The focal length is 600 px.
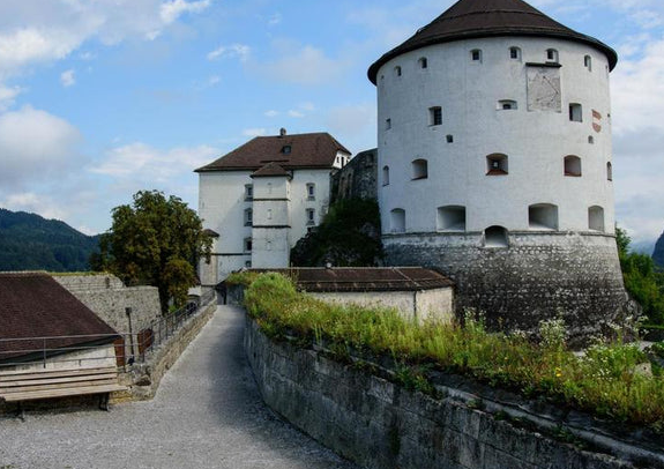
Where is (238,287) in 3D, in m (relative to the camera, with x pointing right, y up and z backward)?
(-5.22, -2.93, -33.61)

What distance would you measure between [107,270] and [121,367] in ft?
60.3

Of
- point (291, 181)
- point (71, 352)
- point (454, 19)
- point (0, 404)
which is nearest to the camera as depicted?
point (0, 404)

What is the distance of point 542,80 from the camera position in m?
26.4

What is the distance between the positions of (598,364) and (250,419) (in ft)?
19.3

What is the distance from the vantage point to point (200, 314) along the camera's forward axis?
2153 centimetres

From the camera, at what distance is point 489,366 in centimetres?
582

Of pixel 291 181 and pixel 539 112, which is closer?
pixel 539 112

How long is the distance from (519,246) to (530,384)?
21713mm

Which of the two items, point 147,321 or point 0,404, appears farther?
point 147,321

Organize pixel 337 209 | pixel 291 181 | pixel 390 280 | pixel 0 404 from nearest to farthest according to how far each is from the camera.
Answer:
pixel 0 404 < pixel 390 280 < pixel 337 209 < pixel 291 181

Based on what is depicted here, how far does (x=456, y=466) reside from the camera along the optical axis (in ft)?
18.4

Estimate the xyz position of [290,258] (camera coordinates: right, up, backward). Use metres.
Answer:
(-2.97, -1.68, -42.93)

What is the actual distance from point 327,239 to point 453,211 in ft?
27.6

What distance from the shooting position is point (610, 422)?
445 centimetres

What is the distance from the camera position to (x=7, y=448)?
775 centimetres

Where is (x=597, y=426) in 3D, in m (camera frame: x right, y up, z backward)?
(1.94, -1.41, -4.47)

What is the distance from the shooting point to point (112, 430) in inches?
345

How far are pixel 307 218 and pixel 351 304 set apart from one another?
34575 mm

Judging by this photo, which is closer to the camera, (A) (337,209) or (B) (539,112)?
(B) (539,112)

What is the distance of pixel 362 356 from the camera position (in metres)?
7.50

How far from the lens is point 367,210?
32.9 meters

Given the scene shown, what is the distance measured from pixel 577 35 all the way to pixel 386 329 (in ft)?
78.1
